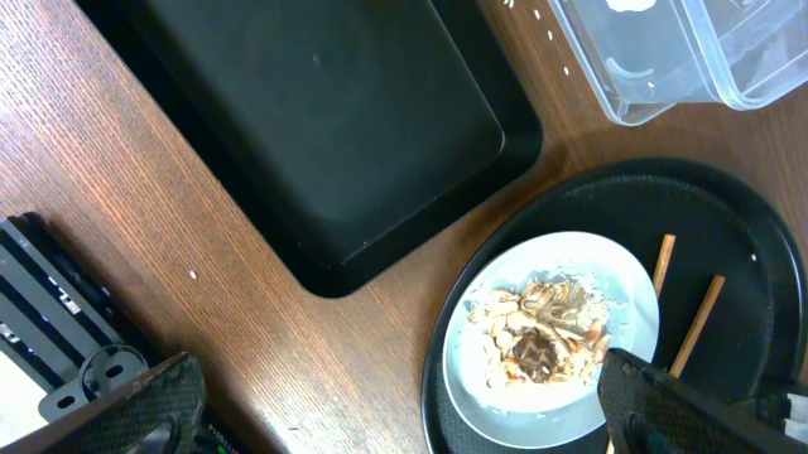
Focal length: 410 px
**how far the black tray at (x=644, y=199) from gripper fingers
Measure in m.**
0.318 m

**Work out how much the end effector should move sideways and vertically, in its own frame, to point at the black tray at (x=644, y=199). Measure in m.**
right by 0.198 m, then down by 0.055 m

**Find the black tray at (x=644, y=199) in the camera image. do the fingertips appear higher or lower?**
lower

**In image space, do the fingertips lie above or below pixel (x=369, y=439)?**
above

